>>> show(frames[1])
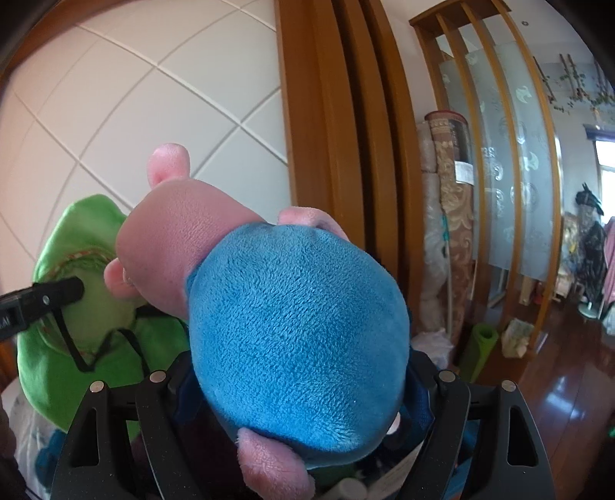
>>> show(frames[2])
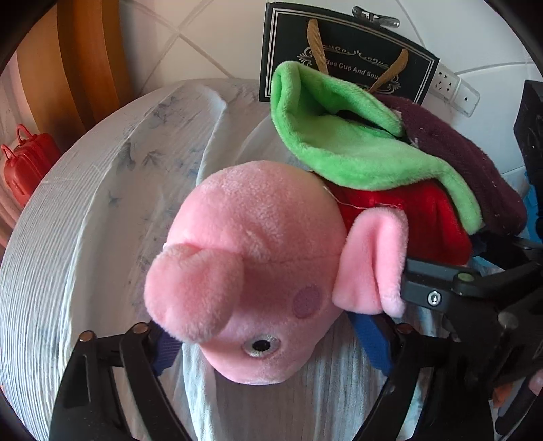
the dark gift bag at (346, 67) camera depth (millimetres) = 223
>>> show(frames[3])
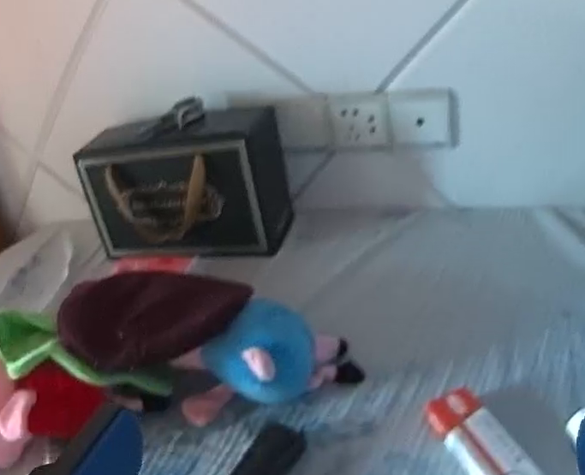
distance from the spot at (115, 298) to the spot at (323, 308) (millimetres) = 227
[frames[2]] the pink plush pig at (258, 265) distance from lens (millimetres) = 68
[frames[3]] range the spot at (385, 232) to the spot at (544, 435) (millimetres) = 368
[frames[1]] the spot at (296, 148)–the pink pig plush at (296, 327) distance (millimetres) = 634
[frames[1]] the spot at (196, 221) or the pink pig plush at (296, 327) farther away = spot at (196, 221)
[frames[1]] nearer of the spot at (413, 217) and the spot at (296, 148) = spot at (296, 148)
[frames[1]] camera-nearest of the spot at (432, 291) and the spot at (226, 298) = spot at (226, 298)
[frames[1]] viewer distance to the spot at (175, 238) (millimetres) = 88
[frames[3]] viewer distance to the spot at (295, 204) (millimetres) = 777
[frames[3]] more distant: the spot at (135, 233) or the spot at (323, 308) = spot at (135, 233)
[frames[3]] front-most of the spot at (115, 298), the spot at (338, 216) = spot at (115, 298)
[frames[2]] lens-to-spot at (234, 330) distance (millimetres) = 73
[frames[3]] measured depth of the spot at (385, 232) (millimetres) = 692
